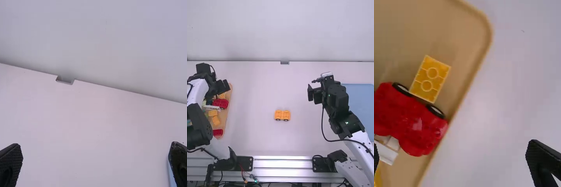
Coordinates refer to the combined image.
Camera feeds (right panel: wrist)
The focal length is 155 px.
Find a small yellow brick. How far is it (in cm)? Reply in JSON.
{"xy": [429, 79], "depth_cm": 18.1}
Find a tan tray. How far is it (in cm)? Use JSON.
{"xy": [464, 36], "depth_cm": 19.9}
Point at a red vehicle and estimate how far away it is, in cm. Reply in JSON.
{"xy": [403, 120], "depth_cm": 17.8}
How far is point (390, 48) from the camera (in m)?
0.193
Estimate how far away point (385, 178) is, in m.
0.217
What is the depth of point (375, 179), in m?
0.203
